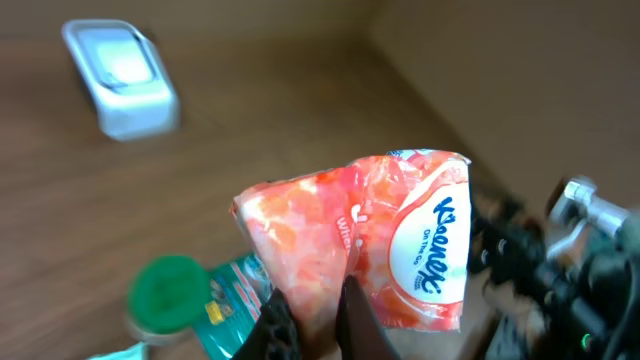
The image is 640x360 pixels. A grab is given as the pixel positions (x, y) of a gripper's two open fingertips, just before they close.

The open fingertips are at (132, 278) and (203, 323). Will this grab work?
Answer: Yes

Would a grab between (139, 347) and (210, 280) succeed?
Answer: Yes

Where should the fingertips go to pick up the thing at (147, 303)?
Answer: [[120, 289], [213, 312]]

